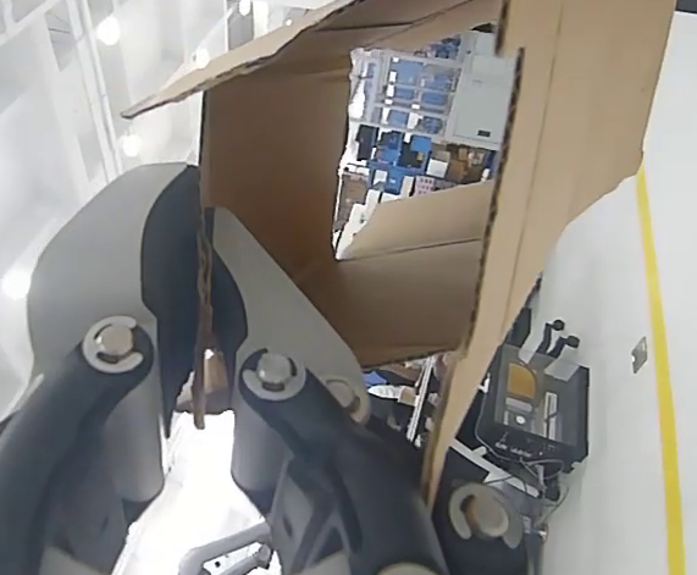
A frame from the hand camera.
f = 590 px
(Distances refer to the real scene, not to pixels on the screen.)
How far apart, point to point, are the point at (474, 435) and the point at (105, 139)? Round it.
Approx. 711 cm.
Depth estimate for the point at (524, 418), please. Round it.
Approx. 317 cm.
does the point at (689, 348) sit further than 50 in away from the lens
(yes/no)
Yes.
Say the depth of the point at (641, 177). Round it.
Approx. 322 cm.
